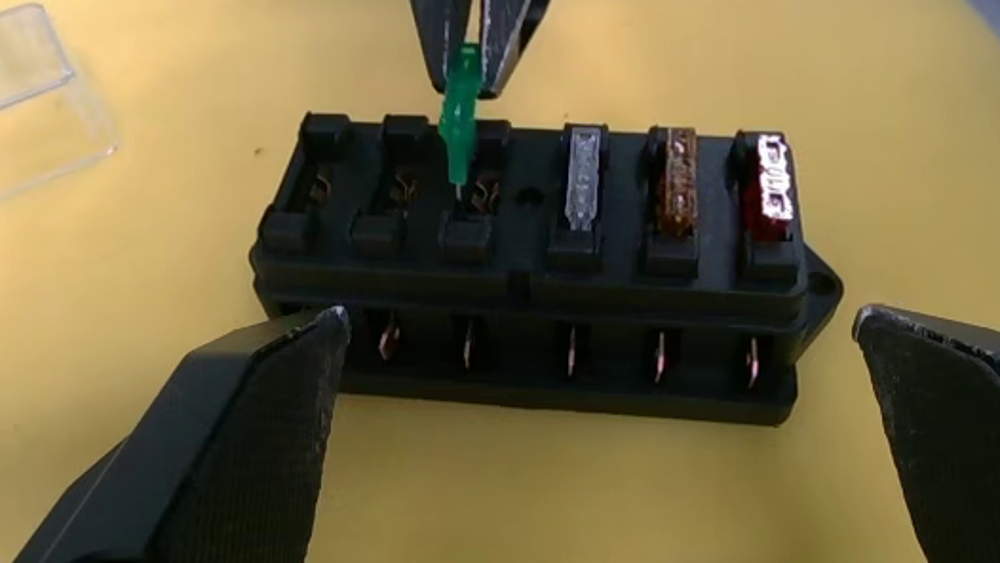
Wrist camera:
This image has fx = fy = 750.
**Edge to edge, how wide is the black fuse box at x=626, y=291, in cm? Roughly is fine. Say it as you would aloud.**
five centimetres

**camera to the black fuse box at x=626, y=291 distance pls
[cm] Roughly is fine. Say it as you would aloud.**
twelve centimetres

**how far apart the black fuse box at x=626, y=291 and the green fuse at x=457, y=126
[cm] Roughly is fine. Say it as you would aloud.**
four centimetres

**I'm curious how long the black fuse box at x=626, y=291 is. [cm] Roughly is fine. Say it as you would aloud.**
eleven centimetres

